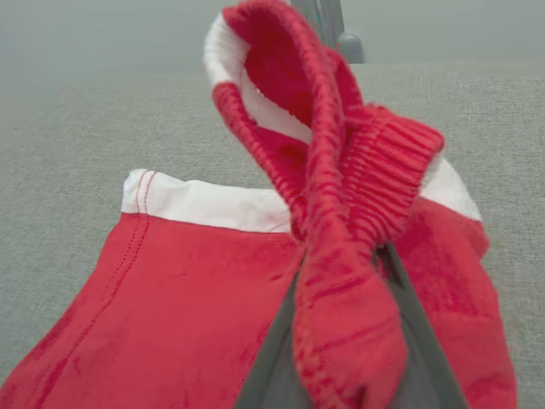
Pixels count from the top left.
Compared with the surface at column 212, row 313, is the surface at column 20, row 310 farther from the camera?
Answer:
yes
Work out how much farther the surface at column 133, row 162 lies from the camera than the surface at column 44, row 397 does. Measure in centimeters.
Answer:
10.6 cm
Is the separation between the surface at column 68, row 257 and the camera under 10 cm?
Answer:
no
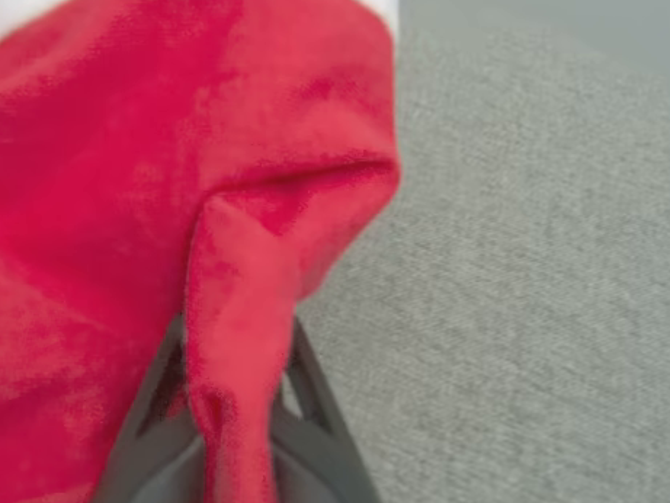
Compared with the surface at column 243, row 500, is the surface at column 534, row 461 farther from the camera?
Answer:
yes
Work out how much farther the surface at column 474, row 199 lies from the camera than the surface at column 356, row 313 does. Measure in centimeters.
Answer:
3.5 cm
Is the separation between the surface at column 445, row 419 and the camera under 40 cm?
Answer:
yes
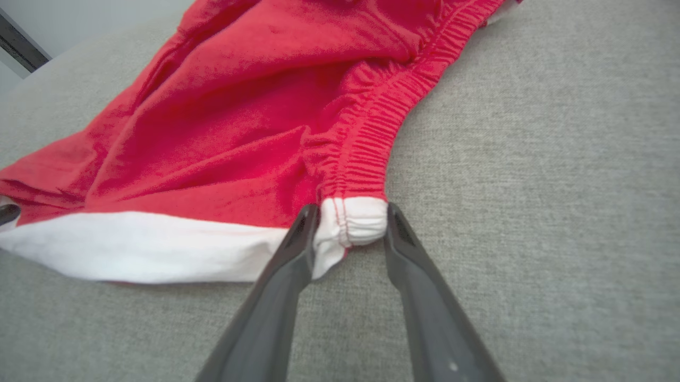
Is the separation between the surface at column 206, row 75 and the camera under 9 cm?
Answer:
no
